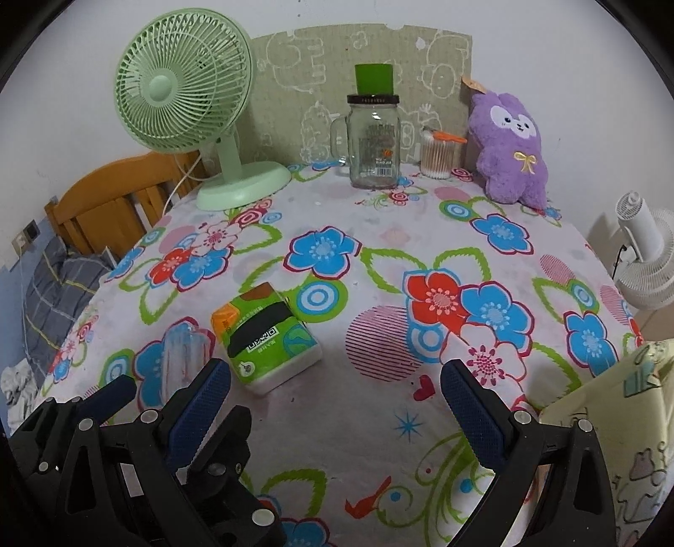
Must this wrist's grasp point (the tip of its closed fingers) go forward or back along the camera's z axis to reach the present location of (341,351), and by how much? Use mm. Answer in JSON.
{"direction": "forward", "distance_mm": 47}

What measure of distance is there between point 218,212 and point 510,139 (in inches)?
18.12

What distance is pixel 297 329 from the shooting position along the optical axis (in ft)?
0.537

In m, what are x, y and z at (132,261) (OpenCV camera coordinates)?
(-0.294, -0.039, 0.291)

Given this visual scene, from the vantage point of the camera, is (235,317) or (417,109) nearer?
(235,317)

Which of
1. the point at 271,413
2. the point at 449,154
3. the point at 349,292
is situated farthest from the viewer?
the point at 449,154

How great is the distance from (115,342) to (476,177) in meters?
0.581

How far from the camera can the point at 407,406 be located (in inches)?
5.64

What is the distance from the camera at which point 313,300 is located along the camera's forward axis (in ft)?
0.697

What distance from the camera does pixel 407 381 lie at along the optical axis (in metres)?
0.155

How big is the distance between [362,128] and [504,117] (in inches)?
9.36

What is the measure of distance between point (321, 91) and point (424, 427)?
504 mm

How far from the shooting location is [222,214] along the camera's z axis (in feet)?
1.142

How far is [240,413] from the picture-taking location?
10.9 centimetres

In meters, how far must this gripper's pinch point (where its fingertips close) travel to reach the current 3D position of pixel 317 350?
0.033

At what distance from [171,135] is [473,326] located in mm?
396

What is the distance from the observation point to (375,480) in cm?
11.3

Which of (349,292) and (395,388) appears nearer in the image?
(395,388)

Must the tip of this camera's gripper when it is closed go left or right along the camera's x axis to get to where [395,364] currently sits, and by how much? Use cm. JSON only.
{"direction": "right", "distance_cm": 3.9}

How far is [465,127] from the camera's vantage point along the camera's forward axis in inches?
14.67

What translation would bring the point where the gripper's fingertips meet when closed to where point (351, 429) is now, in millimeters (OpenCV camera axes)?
(8, 46, 8)

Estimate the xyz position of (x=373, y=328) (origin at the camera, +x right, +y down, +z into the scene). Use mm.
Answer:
(28, 29, 188)

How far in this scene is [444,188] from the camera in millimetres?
351

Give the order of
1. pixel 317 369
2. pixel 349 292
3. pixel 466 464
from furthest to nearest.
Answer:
1. pixel 349 292
2. pixel 317 369
3. pixel 466 464

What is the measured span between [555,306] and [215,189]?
487mm

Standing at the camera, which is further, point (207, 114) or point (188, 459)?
point (207, 114)

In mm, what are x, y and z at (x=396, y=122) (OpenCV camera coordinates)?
(82, -222, 289)
